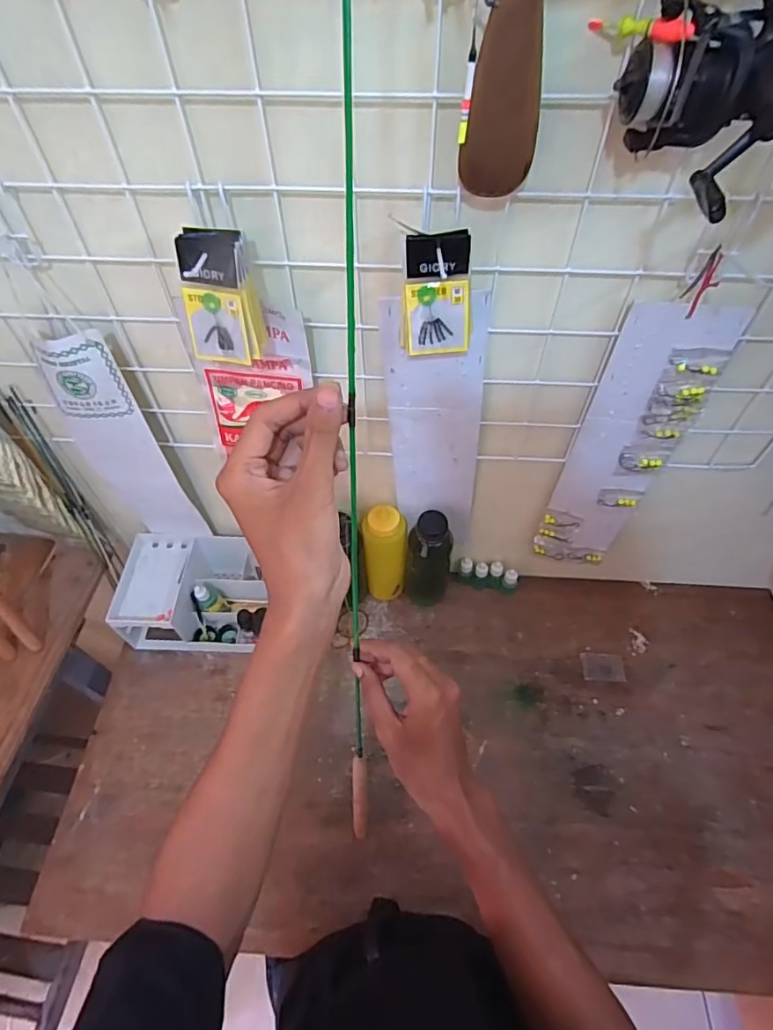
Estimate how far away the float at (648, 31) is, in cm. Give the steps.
Endpoints: (587, 29), (696, 30)
Physical size ≈ 6.3 cm
Size in pixels = √((696 - 587)² + (30 - 29)²) = 109 px
Focal length ≈ 540 px
Distance = focal length × physical size / size in pixels = 540 × 6.3 / 109 = 31.2 cm
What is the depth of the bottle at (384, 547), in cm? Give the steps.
Endpoints: (382, 503), (390, 601)
Physical size ≈ 14.3 cm
Size in pixels = √((390 - 382)² + (601 - 503)²) = 98 px
Distance = focal length × physical size / size in pixels = 540 × 14.3 / 98 = 78.8 cm
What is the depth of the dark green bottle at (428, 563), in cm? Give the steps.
Endpoints: (433, 509), (425, 605)
Physical size ≈ 13.9 cm
Size in pixels = √((433 - 425)² + (605 - 509)²) = 96 px
Distance = focal length × physical size / size in pixels = 540 × 13.9 / 96 = 78.2 cm
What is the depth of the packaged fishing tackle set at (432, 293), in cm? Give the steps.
Endpoints: (436, 233), (436, 356)
Physical size ≈ 10.0 cm
Size in pixels = 356 - 233 = 123 px
Distance = focal length × physical size / size in pixels = 540 × 10.0 / 123 = 43.9 cm
